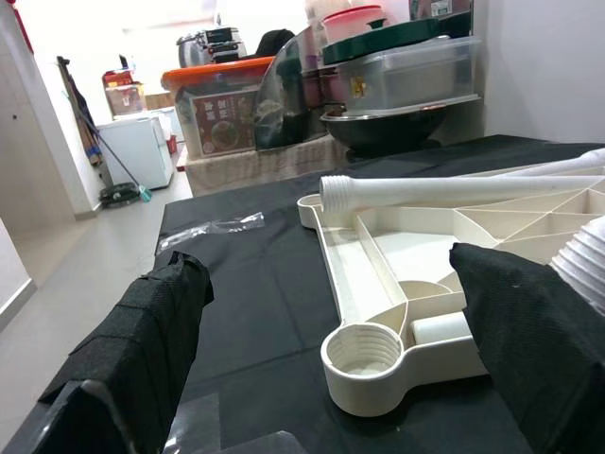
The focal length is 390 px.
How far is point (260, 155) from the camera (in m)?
1.240
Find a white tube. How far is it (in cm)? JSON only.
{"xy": [343, 193], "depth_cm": 47.5}
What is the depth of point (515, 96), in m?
0.889
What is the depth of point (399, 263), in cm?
40.4
